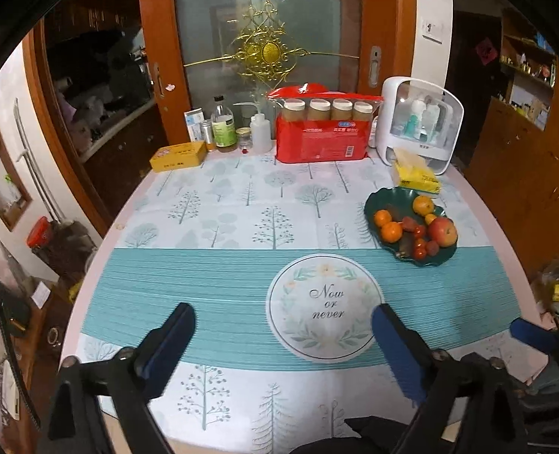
From the camera's viewpoint, is pixel (181,219) closer in than pixel (117,166)? Answer yes or no.

yes

what depth is pixel (263,223) at

~19.7 inches

Is pixel (263,220) less than 38 inches away from where the picture was taken? Answer yes or no.

yes

What's the range from the camera to pixel (200,218)?

~20.5 inches

Straight-line distance, pixel (248,331) to pixel (200,218)?

~11.7 inches

What distance separates pixel (248,331) from the camera?

~13.1 inches

Say how far pixel (263,220) is from pixel (117,166).

~56.6 inches

